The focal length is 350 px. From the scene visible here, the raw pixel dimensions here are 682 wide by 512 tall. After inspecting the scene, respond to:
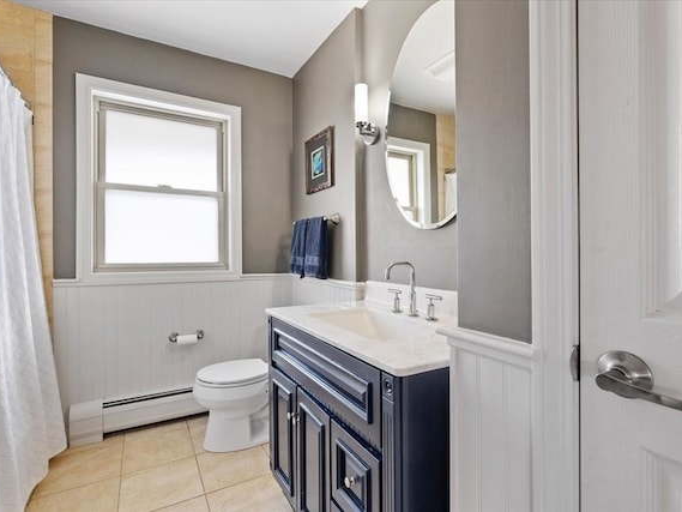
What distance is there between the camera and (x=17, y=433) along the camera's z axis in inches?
63.0

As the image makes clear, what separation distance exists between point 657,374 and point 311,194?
2.20 metres

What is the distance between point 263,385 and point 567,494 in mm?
1742

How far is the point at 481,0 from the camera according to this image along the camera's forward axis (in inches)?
31.1

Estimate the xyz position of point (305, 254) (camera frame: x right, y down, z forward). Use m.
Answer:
(-0.24, -0.01, 2.36)

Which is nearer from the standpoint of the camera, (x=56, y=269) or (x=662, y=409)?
(x=662, y=409)

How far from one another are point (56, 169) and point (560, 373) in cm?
275

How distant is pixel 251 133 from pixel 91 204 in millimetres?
1176

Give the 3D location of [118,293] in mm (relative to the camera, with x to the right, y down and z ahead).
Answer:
(-1464, 245, 2331)

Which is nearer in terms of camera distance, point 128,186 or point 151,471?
point 151,471

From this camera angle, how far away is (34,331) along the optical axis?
1.90 metres

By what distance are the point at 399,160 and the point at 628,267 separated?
1.26 meters

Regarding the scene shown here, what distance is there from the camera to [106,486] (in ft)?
5.85

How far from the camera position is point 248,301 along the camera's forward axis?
8.90 feet

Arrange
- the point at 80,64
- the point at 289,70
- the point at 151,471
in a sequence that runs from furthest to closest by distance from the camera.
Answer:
the point at 289,70 → the point at 80,64 → the point at 151,471

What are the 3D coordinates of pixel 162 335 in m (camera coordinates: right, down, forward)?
(-1.23, 0.55, 2.44)

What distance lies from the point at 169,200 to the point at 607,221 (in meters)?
2.61

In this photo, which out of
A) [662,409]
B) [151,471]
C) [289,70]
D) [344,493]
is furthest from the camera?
[289,70]

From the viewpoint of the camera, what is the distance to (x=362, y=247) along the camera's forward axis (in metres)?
2.01

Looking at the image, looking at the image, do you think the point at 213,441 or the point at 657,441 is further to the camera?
the point at 213,441

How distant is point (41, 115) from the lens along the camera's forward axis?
6.88ft

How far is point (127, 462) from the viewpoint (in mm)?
1983

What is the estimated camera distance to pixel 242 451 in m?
2.07
